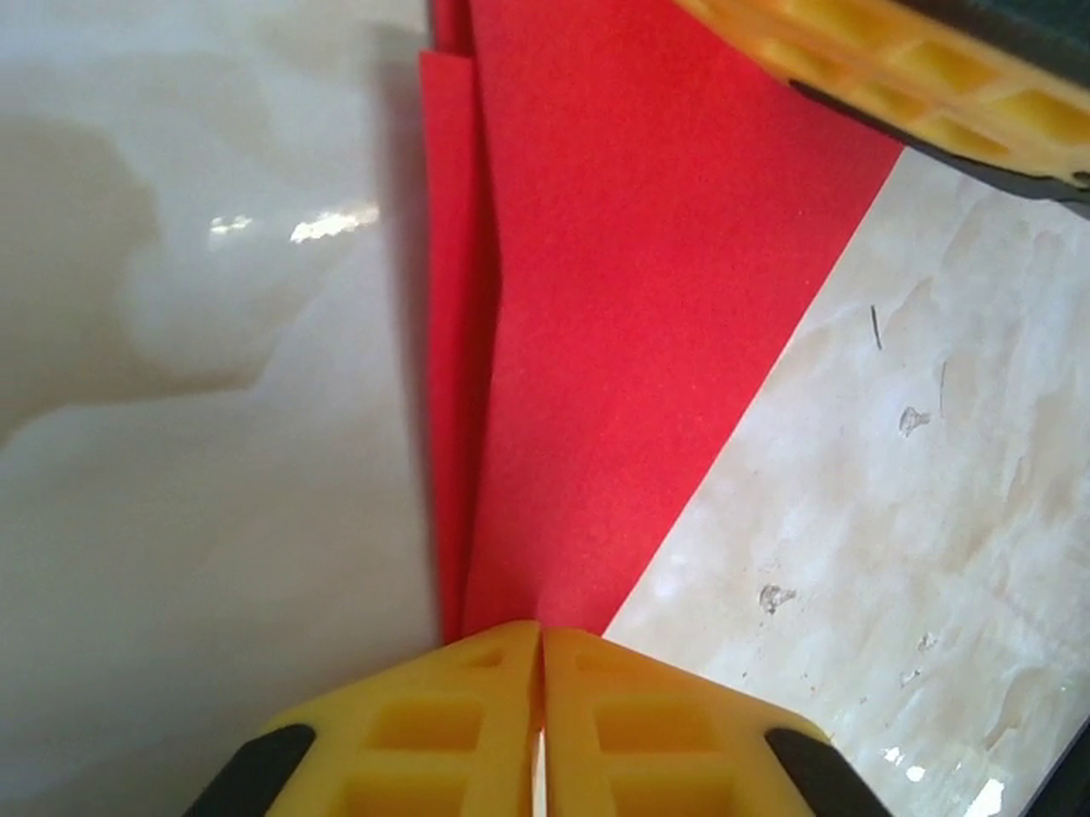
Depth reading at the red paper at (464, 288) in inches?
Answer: The depth is 3.0 inches.
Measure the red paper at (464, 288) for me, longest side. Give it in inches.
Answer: My estimate is 2.3 inches.
